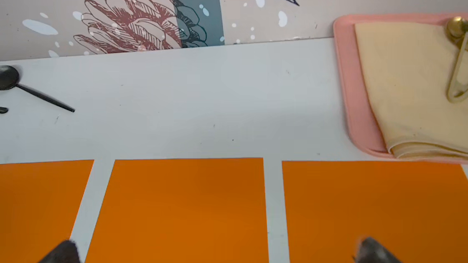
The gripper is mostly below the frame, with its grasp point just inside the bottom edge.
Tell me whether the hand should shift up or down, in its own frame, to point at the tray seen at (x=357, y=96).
down

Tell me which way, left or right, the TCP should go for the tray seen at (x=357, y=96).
right

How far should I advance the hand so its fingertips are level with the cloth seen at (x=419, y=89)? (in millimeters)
approximately 301 millimeters

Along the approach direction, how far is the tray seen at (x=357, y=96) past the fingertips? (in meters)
approximately 0.304 meters

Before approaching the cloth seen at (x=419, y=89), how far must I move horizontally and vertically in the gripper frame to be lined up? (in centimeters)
28.9 centimeters right, then 8.7 centimeters down

